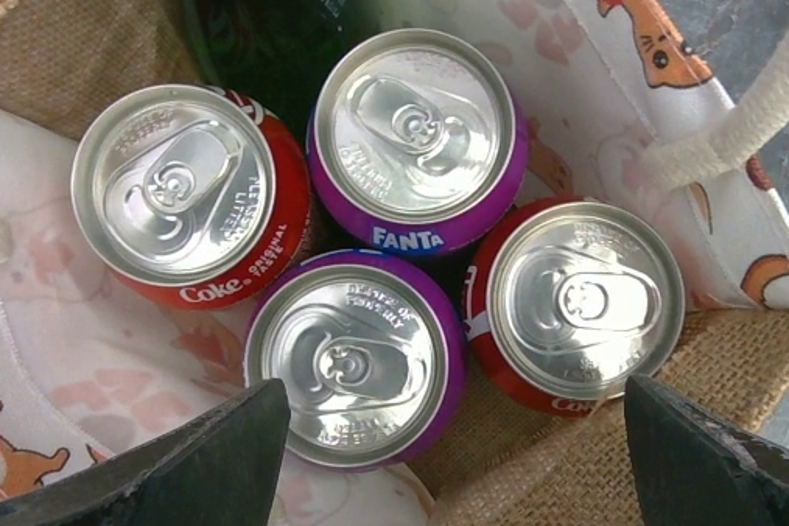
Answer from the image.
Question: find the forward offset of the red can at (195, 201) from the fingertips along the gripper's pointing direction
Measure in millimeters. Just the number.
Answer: 44

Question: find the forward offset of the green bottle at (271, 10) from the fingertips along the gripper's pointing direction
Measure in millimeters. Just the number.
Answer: 85

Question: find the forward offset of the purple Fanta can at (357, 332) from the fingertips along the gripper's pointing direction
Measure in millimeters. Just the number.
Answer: 18

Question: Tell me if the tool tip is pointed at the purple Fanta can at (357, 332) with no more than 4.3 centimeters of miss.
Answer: Yes.

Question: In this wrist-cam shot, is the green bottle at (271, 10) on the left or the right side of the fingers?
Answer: left

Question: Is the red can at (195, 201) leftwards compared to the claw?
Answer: Yes.

